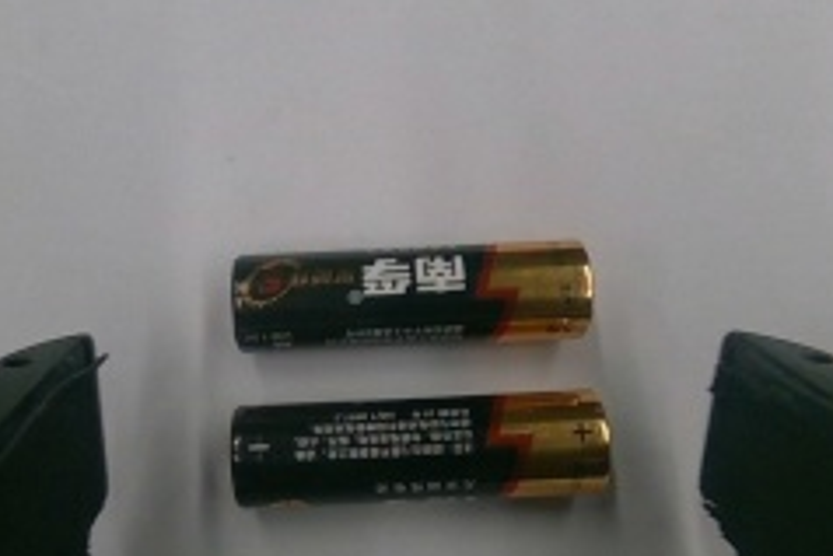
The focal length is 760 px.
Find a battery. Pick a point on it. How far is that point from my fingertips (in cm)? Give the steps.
Where the fingertips would meet: at (395, 369), depth ≈ 11.2 cm
Battery: at (474, 445), depth ≈ 9.7 cm
Forward = object depth - fingertip depth = 9.7 - 11.2 = -1.5 cm
Right of the fingertips ≈ 0.9 cm
Down from the fingertips ≈ 0.9 cm
Total distance = √(forward² + right² + down²) = √((-1.5)² + 0.9² + 0.9²) = 2.0 cm
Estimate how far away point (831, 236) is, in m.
0.117
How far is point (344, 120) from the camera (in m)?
0.125
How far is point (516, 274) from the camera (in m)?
0.102
